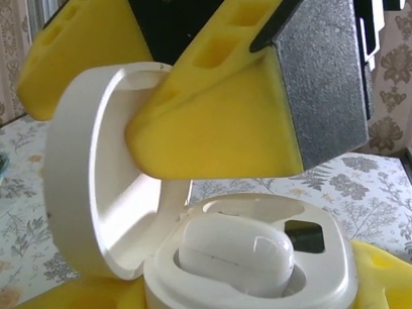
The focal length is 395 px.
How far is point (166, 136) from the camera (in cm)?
8.6
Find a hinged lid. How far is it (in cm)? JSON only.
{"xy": [92, 176], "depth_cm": 6.9}
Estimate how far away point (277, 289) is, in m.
0.070
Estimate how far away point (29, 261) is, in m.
0.401
